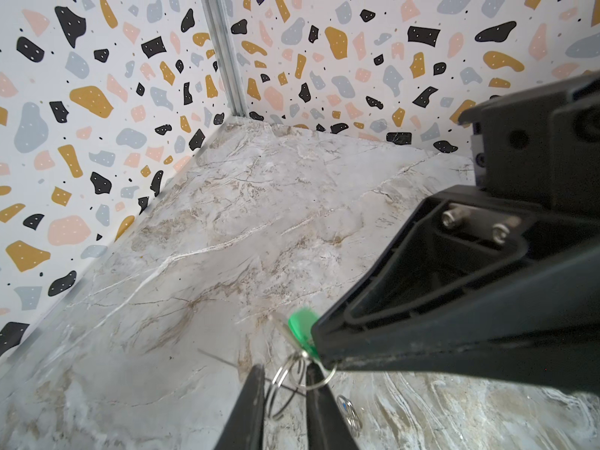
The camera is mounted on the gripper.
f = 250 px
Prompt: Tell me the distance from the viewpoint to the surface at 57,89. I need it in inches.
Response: 14 in.

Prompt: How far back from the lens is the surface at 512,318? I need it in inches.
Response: 3 in.

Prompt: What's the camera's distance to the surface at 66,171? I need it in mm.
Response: 386 mm.

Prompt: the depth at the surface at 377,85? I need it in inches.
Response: 22 in.

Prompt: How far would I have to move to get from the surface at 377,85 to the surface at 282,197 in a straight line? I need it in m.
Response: 0.31 m.

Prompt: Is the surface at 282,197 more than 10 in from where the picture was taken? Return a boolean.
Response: True

